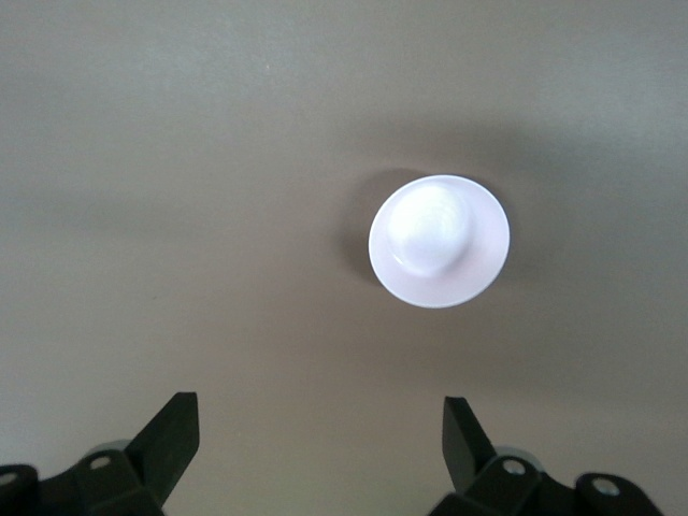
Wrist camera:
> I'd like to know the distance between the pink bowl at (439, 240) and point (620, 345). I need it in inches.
9.2
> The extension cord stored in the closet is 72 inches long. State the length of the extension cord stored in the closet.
The extension cord is 72 inches long.
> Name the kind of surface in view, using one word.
Tabletop
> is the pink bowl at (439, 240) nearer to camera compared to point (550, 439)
Yes.
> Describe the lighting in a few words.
Dim overall, with soft shadows
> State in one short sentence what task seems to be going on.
A gripper seems to be approaching a small round white object, perhaps to pick it up.
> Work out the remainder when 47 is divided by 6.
The remainder is 5
